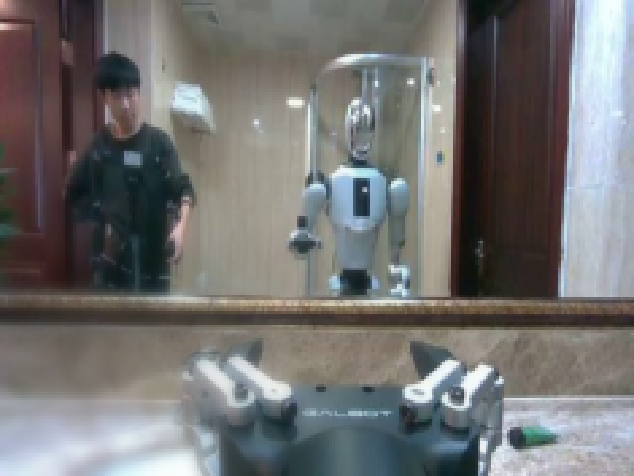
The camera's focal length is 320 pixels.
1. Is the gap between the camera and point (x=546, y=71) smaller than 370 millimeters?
Nope.
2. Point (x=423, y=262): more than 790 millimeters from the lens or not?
Yep.
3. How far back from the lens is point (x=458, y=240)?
1169 millimeters.
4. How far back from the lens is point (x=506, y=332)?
466 millimeters.
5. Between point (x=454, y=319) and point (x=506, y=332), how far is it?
79 millimeters.
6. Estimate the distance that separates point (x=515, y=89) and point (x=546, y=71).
131 millimeters.
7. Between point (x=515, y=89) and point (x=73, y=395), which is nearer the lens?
Point (x=73, y=395).
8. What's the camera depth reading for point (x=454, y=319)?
464 millimeters.
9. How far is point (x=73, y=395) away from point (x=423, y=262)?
1296 millimeters.
